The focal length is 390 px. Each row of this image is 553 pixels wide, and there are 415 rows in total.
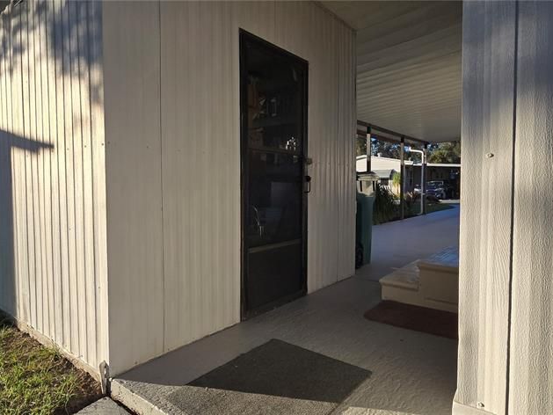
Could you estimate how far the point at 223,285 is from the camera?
116 inches

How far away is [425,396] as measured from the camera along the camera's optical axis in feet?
7.24

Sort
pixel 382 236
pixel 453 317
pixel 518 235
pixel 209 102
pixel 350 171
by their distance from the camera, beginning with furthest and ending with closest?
1. pixel 382 236
2. pixel 350 171
3. pixel 453 317
4. pixel 209 102
5. pixel 518 235

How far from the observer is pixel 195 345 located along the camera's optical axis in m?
2.67

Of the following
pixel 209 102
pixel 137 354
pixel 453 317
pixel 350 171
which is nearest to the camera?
pixel 137 354

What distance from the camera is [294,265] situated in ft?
12.2

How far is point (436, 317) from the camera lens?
3467 mm

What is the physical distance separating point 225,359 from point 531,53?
2169 millimetres

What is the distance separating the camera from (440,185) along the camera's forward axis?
29540mm

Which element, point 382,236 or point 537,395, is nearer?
point 537,395

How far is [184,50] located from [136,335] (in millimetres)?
1855

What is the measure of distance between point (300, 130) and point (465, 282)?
2.24 metres

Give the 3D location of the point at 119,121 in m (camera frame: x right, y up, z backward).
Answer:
(-0.89, 0.49, -2.10)

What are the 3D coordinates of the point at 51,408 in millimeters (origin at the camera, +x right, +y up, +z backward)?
(-1184, -1062, -1897)

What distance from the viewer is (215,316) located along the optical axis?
2877 mm

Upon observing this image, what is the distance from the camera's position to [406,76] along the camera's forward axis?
6.22m

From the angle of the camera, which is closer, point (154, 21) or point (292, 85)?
point (154, 21)

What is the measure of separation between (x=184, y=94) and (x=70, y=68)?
2.36 feet

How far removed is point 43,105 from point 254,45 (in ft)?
5.53

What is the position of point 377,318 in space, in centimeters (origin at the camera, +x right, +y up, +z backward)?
(79, -90, -337)

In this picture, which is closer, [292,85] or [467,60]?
[467,60]

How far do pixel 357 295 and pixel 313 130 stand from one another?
1660mm

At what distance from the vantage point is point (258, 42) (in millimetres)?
3194
